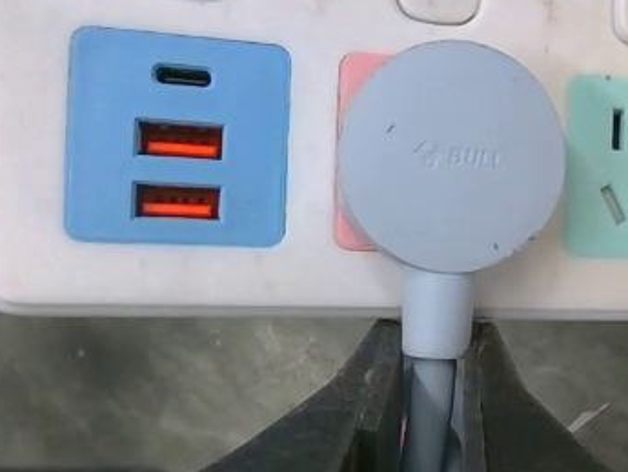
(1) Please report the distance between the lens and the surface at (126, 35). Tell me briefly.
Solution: Approximately 13.2 cm.
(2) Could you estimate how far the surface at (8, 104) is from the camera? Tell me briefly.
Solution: It's 13.2 cm away.
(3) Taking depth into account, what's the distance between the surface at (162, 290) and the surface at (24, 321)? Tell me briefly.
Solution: ~19.3 cm
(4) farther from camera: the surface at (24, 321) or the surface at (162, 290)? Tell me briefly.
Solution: Looks like the surface at (24, 321).
